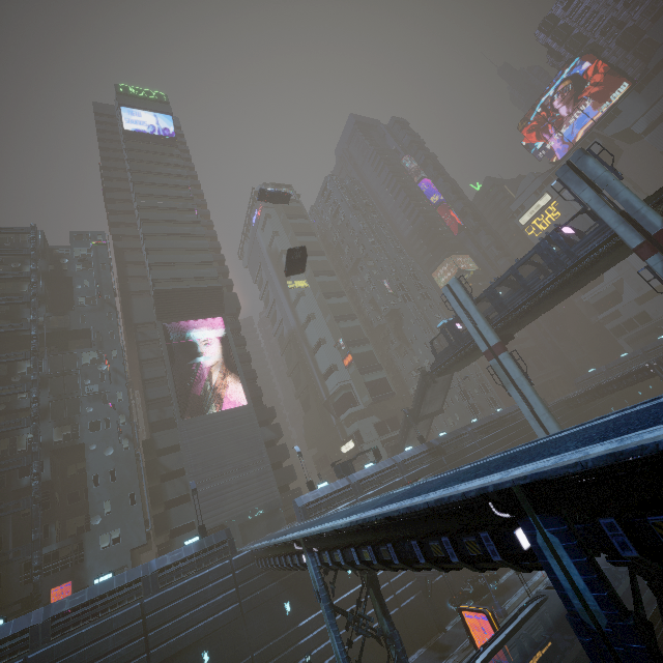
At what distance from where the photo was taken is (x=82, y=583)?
30625 mm

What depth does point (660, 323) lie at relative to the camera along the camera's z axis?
70.9 metres

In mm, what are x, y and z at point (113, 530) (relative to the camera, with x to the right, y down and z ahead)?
(-22016, 20134, 33469)

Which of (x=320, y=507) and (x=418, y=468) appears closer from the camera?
(x=320, y=507)

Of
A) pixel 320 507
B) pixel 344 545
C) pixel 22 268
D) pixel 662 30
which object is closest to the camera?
pixel 344 545

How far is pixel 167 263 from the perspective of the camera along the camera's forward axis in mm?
48219

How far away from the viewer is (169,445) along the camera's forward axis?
40781 mm

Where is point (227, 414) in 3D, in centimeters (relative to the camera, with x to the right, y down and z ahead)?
(-1333, 1068, 4244)

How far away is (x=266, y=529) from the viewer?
1471 inches

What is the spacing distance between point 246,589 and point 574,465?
28.3 meters

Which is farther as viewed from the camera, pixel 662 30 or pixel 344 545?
pixel 662 30

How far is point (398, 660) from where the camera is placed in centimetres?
1500

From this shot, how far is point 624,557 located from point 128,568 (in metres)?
41.3

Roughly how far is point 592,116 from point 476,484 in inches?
4073

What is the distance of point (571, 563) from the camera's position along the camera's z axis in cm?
569

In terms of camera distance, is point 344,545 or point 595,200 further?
point 595,200

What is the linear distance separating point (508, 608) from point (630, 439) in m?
32.2

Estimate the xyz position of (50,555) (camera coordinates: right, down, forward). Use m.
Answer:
(-26.75, 21.33, 31.53)

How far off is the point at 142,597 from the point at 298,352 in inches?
2106

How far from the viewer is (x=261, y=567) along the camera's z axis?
2420cm

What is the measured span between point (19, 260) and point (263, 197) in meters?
34.3

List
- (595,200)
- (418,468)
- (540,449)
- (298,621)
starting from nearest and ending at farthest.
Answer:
(540,449) < (595,200) < (298,621) < (418,468)

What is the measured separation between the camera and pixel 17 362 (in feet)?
126
